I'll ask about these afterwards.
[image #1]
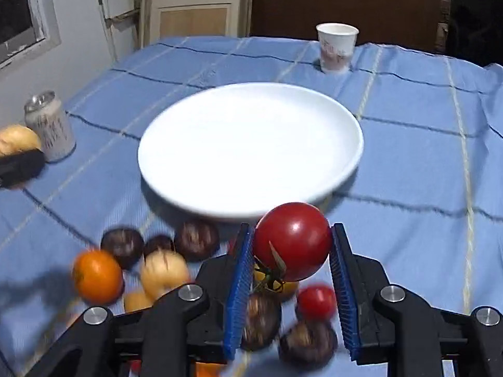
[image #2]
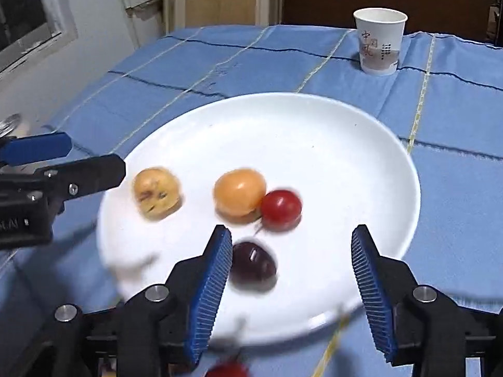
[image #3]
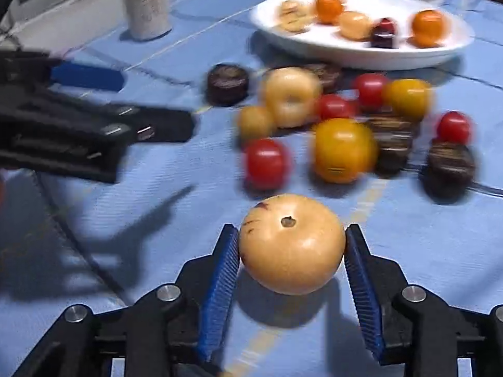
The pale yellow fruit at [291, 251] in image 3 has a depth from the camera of 0.10 m.
